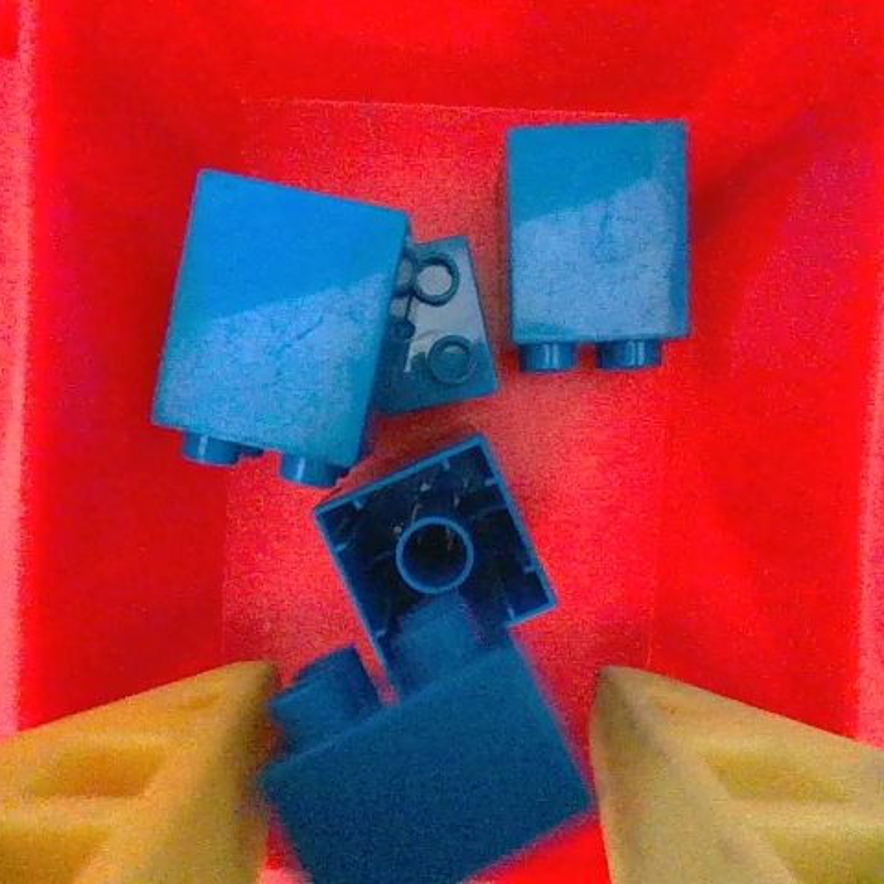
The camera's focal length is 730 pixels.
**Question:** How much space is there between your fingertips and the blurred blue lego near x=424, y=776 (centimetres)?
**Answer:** 1.7 cm

